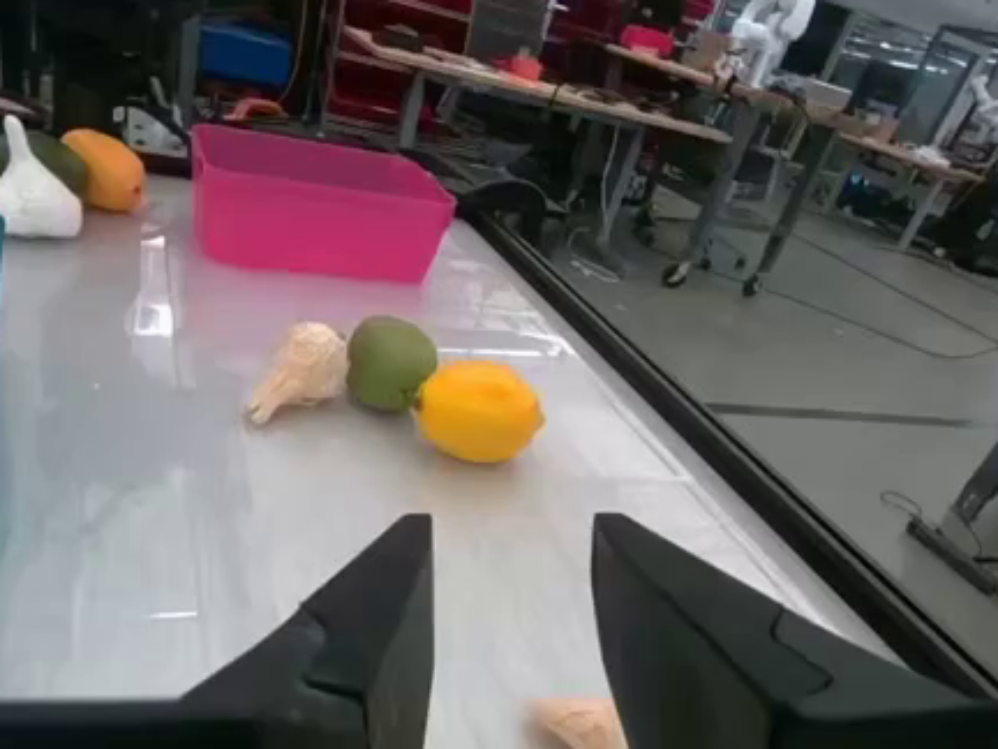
Turn this picture through a full turn: is the bright pink basket at (310, 206) then on the left or right of it? left
To slide the bright pink basket at (310, 206) away from the centre of the photo, which side of it should you push on, right or left? right
